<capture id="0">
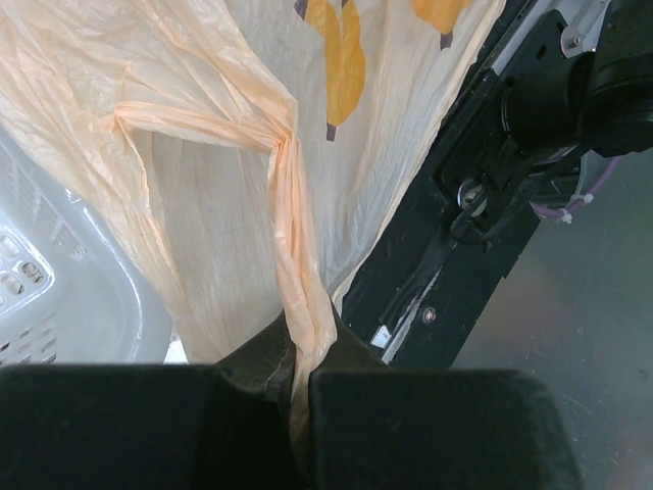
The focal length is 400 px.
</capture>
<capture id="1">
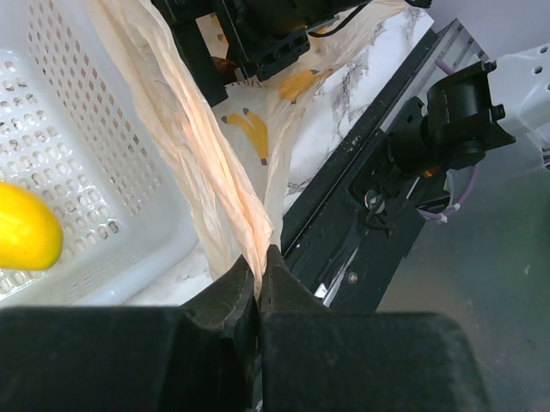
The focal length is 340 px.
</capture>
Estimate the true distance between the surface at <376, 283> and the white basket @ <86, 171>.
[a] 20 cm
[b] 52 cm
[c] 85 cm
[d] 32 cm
d
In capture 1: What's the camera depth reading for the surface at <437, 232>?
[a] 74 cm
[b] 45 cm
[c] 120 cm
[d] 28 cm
b
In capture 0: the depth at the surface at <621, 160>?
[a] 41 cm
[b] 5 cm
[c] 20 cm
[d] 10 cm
a
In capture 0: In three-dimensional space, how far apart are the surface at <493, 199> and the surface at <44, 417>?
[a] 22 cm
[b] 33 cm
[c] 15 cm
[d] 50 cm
b
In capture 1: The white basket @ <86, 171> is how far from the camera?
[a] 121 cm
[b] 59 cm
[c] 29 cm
c
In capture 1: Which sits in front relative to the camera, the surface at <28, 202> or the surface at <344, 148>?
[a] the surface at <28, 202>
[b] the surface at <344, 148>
a
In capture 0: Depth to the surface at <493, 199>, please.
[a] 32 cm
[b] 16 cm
a
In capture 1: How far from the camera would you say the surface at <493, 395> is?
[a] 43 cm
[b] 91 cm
a
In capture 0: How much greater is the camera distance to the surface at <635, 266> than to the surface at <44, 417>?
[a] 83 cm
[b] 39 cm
b
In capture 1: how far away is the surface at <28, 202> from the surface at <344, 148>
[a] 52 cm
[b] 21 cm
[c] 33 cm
c
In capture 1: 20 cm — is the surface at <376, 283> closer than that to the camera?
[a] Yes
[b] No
b
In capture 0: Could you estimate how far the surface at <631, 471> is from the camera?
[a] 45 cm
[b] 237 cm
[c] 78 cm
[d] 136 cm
a
